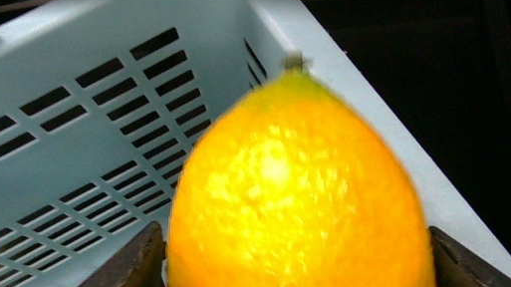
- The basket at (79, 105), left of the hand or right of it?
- left
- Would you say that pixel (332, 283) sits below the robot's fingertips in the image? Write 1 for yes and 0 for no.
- 1
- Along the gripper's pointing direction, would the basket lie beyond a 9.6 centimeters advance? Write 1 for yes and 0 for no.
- 1
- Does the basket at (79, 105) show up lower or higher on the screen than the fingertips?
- higher
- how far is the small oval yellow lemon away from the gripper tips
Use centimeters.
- approximately 3.2 centimeters
